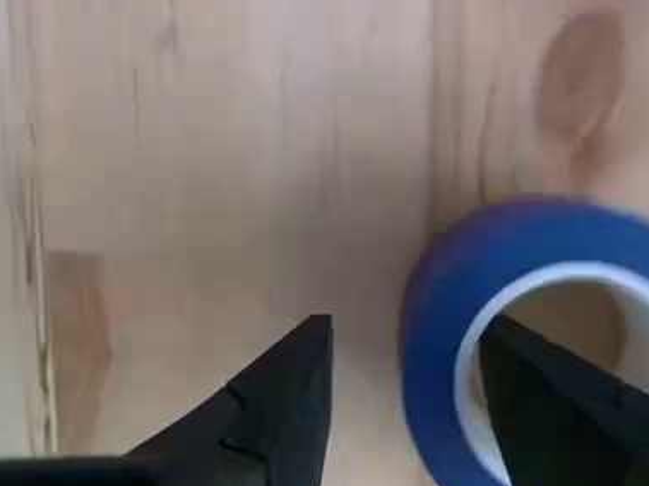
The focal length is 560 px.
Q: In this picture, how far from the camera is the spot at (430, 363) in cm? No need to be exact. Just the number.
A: 10
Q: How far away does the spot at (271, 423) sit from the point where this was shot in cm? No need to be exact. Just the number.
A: 7
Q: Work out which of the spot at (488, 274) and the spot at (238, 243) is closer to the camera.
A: spot at (488, 274)
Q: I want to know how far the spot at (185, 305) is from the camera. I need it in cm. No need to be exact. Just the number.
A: 12
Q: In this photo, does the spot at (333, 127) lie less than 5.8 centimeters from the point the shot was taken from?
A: nope
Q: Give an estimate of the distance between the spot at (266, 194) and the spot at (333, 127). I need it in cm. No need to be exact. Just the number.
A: 2
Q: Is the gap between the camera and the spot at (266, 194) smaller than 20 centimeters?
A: yep
